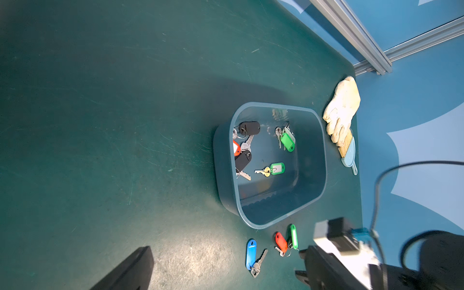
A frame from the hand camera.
> State the lateral offset of the storage box located at (221, 175) with respect to the gripper tips.
Left 1.1 cm
> From where this photo was taken, how far away is the storage box located at (221, 175)?
Approx. 22.9 cm
